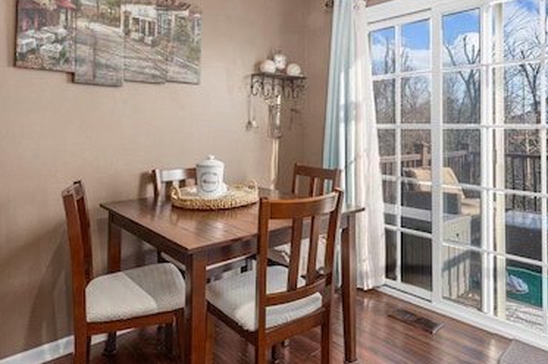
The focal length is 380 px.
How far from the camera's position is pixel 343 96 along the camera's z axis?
9.55 ft

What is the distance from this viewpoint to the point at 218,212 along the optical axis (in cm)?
199

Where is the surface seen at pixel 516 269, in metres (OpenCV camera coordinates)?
(1.49, 0.52, 2.44)

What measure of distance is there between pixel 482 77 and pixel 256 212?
5.58 ft

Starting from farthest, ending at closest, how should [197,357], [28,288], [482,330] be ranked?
[482,330] → [28,288] → [197,357]

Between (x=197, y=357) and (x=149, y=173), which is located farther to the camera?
(x=149, y=173)

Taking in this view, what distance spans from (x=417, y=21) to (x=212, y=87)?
1580mm

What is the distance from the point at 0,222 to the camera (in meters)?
1.95

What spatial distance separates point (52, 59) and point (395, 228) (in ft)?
8.38

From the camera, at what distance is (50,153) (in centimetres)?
205

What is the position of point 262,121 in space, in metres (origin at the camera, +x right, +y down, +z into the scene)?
(-0.10, -0.52, 3.10)

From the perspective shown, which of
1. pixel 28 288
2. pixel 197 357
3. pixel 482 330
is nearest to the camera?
pixel 197 357

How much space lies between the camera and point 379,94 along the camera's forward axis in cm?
299

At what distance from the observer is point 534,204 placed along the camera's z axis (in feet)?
7.51

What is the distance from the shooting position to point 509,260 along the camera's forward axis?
2.45 metres

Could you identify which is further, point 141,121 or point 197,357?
point 141,121

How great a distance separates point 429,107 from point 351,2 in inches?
39.8

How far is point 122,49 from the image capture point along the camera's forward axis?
223 centimetres

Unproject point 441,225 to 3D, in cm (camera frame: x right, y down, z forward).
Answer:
(115, 28, 268)

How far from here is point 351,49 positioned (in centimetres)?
285

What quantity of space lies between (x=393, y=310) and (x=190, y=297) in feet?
5.79

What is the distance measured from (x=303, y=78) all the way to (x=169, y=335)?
2.24 m

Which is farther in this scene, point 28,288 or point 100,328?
point 28,288
